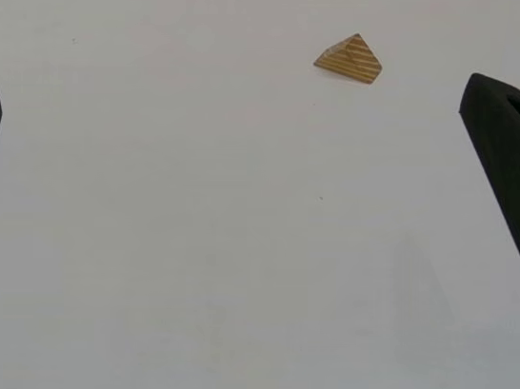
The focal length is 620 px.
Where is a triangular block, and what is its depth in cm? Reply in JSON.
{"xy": [349, 57], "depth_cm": 47.7}
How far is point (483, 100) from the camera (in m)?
0.117
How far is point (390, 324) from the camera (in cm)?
31.4
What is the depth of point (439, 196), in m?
0.378
